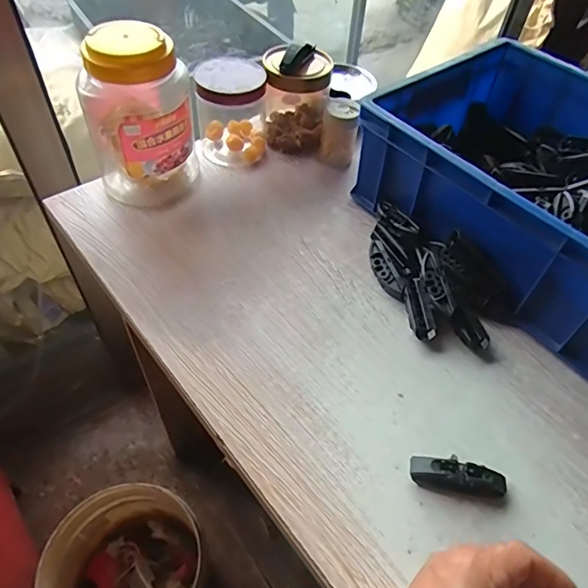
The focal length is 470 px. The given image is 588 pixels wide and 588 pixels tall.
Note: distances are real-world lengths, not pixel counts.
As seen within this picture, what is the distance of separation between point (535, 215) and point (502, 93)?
1.006 feet

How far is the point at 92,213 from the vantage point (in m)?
0.54

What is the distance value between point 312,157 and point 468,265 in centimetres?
27.0

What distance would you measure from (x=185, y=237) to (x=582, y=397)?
1.391 ft

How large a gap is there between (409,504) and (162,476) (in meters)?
0.87

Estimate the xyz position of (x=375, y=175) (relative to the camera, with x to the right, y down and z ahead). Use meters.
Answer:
(0.091, -0.132, 0.522)

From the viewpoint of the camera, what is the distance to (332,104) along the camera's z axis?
1.890 feet

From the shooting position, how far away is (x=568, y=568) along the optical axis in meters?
0.34

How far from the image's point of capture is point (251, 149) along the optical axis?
610 millimetres

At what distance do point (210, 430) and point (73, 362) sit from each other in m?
0.92

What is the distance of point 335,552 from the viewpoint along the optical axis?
33.7 centimetres

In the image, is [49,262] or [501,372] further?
[49,262]

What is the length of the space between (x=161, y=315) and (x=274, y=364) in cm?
12.1

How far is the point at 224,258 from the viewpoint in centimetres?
50.5

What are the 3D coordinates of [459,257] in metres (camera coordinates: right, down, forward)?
(0.165, -0.037, 0.473)

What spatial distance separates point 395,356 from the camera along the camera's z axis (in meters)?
0.44

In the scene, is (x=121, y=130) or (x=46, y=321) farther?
(x=46, y=321)

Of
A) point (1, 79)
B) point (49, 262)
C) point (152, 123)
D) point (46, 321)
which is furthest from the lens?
point (46, 321)

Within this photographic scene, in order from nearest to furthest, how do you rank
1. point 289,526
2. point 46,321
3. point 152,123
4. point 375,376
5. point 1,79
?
point 289,526 → point 375,376 → point 152,123 → point 1,79 → point 46,321

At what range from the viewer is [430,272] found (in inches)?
18.00

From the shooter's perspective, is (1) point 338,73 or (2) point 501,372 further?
(1) point 338,73

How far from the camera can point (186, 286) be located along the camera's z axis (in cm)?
48.1

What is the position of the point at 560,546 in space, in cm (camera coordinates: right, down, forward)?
(19.6, 18.5, 34.5)
